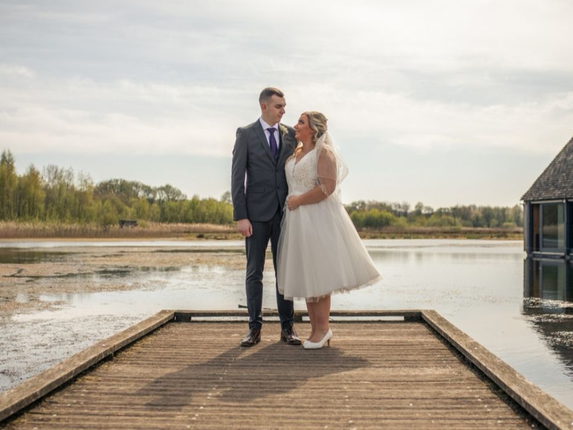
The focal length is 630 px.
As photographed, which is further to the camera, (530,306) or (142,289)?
(142,289)

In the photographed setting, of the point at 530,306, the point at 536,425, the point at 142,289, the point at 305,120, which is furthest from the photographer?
the point at 142,289

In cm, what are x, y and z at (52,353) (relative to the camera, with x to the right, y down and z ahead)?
(-230, 136, 618)

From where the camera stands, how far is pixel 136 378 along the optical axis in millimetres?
3848

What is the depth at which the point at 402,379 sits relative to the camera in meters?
3.80

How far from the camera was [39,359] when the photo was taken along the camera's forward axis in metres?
5.91

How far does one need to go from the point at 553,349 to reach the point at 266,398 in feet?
13.4

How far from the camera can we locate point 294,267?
189 inches

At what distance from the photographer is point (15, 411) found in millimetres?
3090

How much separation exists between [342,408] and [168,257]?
1925 cm

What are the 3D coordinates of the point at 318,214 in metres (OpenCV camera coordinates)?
(0.25, 0.00, 4.82)

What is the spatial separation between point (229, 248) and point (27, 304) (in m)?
20.8

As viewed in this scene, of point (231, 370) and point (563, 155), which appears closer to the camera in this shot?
point (231, 370)

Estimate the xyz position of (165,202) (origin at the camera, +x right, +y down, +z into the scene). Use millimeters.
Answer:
(-14762, -1548, 77003)

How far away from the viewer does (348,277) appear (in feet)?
15.7

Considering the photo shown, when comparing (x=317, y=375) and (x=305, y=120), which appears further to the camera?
(x=305, y=120)

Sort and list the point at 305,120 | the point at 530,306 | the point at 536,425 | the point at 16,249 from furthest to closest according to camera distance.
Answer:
the point at 16,249, the point at 530,306, the point at 305,120, the point at 536,425

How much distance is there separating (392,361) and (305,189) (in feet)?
4.66

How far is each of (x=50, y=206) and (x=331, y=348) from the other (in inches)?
2107

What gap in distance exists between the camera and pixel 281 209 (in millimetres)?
5020

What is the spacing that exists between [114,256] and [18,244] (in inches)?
508

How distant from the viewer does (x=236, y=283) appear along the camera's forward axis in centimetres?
1307

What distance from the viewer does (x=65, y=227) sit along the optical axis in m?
43.0
